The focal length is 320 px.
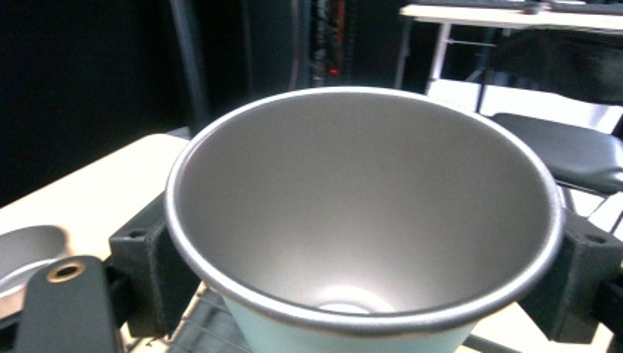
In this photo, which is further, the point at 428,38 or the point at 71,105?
the point at 428,38

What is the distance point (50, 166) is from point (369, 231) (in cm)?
131.6

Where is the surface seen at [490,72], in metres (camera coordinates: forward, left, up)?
(0.854, -0.482, 0.278)

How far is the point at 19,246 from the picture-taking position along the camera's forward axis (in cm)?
35.7

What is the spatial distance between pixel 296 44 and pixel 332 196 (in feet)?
4.281

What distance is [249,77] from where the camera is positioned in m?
1.413

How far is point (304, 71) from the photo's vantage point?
1.380 meters

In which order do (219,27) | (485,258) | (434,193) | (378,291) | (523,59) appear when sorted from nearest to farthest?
(485,258), (434,193), (378,291), (523,59), (219,27)

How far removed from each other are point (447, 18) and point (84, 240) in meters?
1.225

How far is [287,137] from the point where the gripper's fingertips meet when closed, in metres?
0.026

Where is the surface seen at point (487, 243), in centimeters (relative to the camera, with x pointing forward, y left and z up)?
(8.5, -4.7, -1.8)

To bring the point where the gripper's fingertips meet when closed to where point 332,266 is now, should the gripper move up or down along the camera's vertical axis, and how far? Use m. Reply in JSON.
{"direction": "down", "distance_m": 0.035}

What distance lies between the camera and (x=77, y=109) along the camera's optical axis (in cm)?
110.7

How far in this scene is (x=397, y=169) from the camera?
0.117 meters

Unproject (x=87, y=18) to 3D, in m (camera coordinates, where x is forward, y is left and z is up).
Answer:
(1.067, 0.753, 0.531)

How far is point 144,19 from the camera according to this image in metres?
1.234

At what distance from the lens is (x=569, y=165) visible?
2.753 feet

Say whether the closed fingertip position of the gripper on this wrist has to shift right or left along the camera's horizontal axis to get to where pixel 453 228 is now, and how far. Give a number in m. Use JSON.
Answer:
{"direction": "right", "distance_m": 0.035}

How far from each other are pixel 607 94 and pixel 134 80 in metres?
1.487

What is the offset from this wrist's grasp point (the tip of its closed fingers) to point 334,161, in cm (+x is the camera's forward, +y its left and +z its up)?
(1.2, 0.0, 1.2)

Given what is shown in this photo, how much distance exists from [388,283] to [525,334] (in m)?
0.233

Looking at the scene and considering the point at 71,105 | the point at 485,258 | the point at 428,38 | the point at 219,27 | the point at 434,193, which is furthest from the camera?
the point at 428,38

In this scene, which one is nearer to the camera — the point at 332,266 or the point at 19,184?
the point at 332,266

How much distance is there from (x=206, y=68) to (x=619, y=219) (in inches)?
60.38

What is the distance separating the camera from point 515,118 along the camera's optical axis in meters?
1.098

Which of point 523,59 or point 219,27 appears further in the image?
point 219,27

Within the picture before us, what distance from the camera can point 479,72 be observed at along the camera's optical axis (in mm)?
1747
